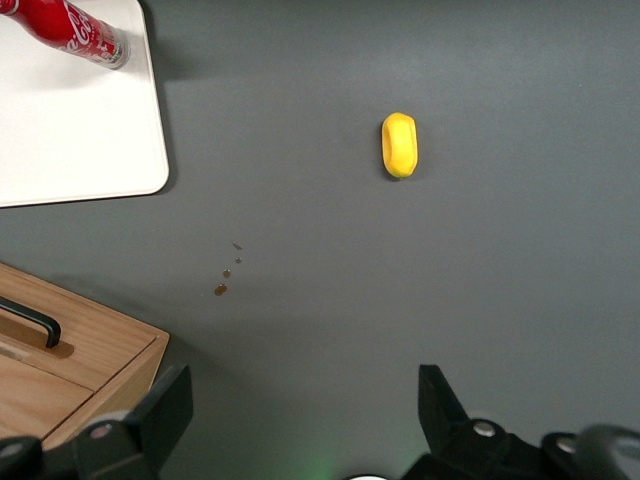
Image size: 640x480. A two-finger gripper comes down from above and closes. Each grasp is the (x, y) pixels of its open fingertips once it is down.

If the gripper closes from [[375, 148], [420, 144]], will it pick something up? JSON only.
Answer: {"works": true}

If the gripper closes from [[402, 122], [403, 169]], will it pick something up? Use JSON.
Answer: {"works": false, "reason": "too_narrow"}

